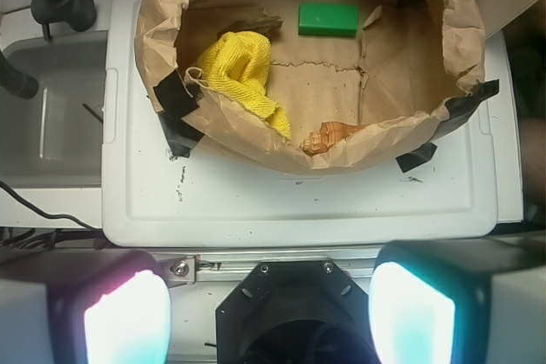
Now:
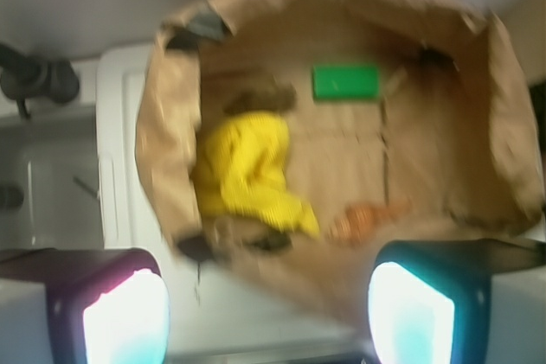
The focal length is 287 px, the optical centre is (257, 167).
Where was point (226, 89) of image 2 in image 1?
[221, 18]
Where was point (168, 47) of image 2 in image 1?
out of view
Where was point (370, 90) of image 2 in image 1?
[351, 27]
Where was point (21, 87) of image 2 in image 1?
[48, 7]
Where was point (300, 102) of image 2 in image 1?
[286, 34]
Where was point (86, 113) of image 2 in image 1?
[100, 37]
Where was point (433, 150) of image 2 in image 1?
[406, 83]
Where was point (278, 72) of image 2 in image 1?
[269, 7]
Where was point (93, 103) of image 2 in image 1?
[107, 28]
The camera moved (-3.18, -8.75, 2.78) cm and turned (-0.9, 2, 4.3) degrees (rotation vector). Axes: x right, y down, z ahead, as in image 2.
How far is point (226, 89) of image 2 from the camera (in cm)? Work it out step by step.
In image 1: (221, 18)
Lens distortion: small
Corrected for the turn = (221, 18) rotated by (0.9, -2, -4.3) degrees = (199, 15)
Parallax in y = 15 − 89 = -74 px
Pixels from centre = 15 − 167 = -152 px
Depth = (focal length × move down − pixels from centre × move ahead) ÷ parallax = (287 × (-8.75) − (-152) × 2.78) ÷ (-74) = (-2511.25 − (-422.56)) ÷ (-74) = -2088.69 ÷ (-74) = 28.2 cm
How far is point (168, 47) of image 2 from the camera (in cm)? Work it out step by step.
In image 1: out of view, so can't triangulate
Depth ≈ 15.5 cm
